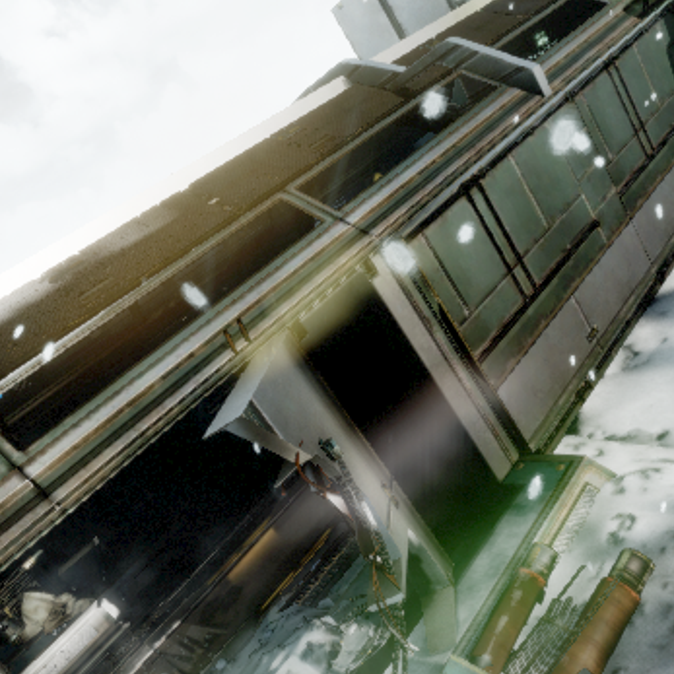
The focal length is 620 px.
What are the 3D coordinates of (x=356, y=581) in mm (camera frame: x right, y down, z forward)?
(205, 2544, 6318)

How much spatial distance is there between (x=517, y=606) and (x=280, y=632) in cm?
310

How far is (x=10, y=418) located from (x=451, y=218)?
7.92 meters

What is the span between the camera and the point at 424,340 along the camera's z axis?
599 centimetres

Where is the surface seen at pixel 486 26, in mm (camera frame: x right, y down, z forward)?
(2598, -5347, 10950)

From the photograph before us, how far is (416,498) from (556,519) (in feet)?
4.17

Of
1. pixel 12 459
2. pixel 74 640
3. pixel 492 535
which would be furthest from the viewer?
pixel 74 640

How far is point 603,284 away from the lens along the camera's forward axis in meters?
7.59

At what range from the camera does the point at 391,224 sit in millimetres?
6202

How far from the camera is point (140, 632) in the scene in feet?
29.8

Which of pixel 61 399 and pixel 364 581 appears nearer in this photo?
pixel 364 581

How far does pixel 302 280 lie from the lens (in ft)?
18.5

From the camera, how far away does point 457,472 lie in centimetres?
599

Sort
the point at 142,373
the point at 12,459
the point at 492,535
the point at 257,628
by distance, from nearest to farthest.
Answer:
the point at 12,459 → the point at 142,373 → the point at 492,535 → the point at 257,628

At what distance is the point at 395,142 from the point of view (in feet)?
52.2

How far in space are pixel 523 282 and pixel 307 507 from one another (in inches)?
192

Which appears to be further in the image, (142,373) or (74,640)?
(74,640)

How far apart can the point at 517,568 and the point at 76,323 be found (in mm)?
4626

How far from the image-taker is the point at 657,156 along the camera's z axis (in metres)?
8.77

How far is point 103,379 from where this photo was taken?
12266mm

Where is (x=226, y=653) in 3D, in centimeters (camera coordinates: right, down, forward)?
(-132, 380, 730)

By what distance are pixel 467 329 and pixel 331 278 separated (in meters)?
1.49

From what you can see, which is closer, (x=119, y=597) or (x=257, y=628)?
(x=257, y=628)
